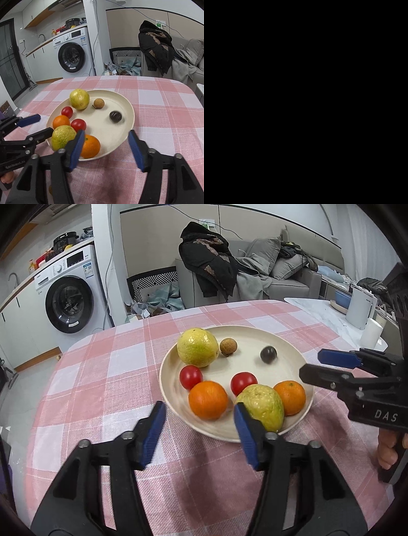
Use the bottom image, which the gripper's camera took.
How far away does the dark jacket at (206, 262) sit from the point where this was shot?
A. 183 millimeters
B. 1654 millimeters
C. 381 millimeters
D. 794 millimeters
D
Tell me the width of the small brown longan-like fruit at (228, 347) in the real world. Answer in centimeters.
2.8 centimeters
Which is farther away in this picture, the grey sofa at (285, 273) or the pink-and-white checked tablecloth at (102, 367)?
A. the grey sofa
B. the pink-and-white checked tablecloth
A
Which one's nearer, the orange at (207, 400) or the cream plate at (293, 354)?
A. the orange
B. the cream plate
A
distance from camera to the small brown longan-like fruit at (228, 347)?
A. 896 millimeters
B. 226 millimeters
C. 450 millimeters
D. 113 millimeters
B
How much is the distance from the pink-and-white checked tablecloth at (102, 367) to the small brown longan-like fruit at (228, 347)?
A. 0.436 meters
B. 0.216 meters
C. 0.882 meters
B
